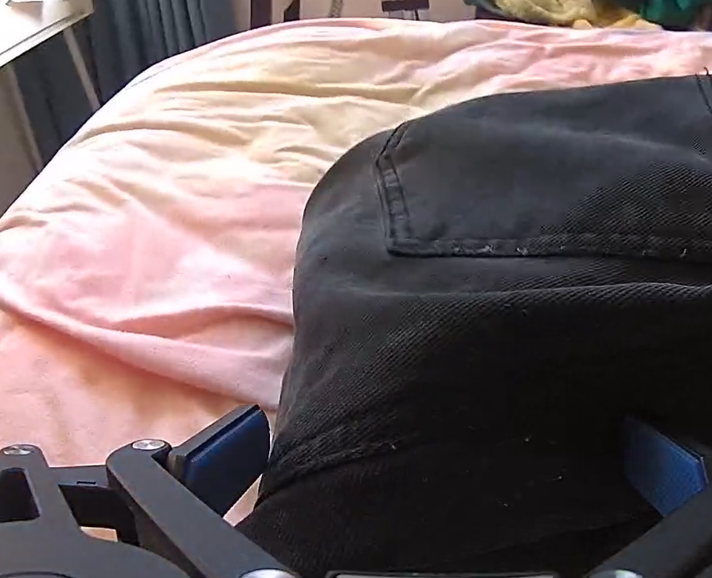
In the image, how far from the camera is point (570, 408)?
0.401 feet

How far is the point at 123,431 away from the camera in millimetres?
253

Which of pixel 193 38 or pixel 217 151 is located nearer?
pixel 217 151

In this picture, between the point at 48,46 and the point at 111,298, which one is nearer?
the point at 111,298

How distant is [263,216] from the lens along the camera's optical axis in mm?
346

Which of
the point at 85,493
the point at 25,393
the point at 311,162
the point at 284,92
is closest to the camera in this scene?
the point at 85,493

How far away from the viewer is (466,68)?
0.473 meters

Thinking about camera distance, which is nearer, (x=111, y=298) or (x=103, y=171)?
(x=111, y=298)

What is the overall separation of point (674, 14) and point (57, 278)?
1339 millimetres

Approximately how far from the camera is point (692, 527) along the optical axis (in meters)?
0.067

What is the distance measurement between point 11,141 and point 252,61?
5.556ft

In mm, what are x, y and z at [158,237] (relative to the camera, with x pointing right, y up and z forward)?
(-120, 30, 344)

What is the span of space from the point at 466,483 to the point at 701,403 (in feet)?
0.187

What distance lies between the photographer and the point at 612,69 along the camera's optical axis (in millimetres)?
475

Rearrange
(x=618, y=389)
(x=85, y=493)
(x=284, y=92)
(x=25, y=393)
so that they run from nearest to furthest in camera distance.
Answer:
(x=85, y=493)
(x=618, y=389)
(x=25, y=393)
(x=284, y=92)

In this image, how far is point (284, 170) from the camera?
37.8 cm

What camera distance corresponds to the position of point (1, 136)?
170.2 centimetres

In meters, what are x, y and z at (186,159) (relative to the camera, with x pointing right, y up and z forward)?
(-0.120, 0.089, 0.399)

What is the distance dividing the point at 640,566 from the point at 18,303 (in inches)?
13.84

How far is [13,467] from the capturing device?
0.287ft

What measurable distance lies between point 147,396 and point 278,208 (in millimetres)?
138

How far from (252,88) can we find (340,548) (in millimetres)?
411

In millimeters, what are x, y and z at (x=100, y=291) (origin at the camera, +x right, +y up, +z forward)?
(-147, -2, 318)
